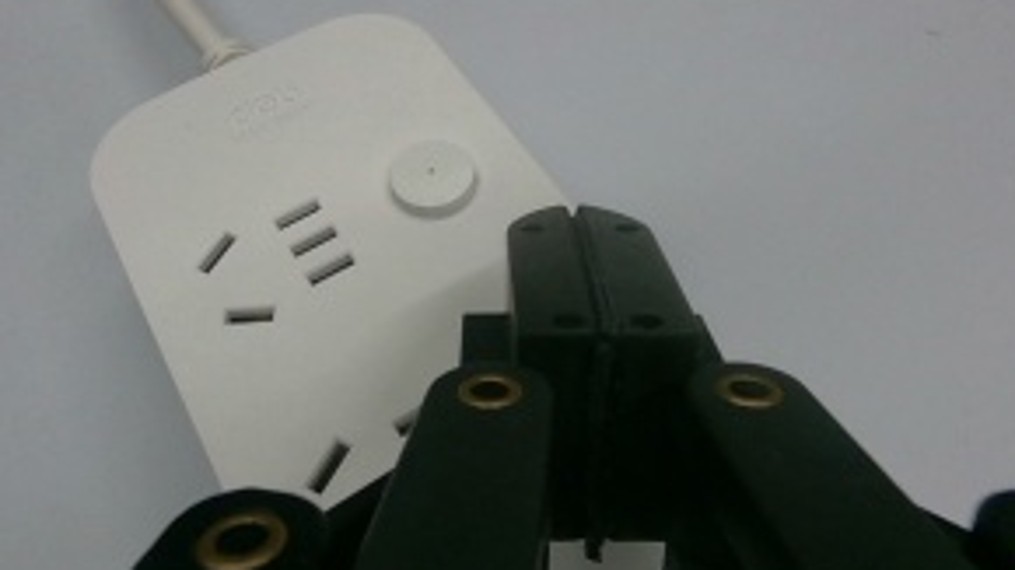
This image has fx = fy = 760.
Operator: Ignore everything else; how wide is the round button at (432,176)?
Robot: ~1.4 cm.
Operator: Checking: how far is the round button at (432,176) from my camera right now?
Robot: ~12.6 cm.
